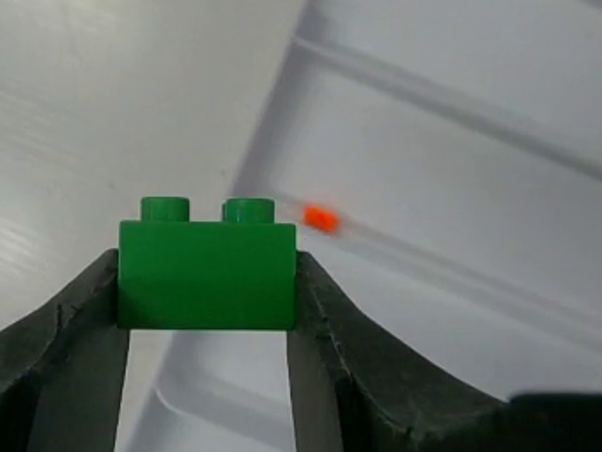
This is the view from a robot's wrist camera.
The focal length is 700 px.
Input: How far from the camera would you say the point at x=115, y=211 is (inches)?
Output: It's 14.0 in away.
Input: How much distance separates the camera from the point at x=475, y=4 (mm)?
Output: Roughly 353 mm from the viewpoint.
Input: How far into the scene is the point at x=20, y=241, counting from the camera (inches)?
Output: I'd estimate 14.0 in.
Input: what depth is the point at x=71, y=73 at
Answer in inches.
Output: It's 13.6 in away.
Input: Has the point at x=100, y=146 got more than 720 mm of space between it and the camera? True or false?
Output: False.
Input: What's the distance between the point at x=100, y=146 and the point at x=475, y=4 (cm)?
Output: Estimated: 20.5 cm.
